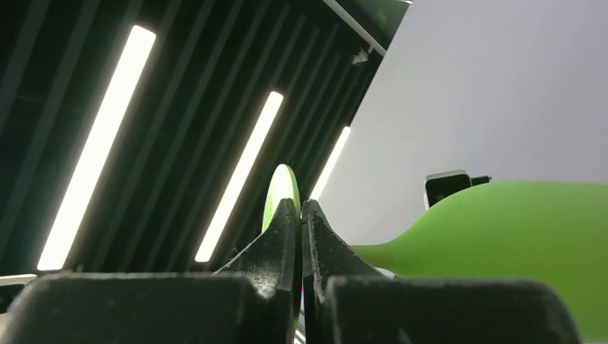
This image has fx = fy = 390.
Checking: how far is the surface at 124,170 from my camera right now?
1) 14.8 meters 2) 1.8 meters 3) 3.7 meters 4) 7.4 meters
2)
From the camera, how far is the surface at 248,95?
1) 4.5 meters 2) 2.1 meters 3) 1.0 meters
2)
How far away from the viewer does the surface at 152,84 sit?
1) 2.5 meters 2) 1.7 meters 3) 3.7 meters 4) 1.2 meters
2)
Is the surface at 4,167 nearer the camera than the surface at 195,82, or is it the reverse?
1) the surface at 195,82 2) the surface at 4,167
2)
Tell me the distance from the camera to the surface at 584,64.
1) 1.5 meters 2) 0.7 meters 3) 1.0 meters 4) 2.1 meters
2)
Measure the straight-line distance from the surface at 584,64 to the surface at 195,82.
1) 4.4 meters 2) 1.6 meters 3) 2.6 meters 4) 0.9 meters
2)
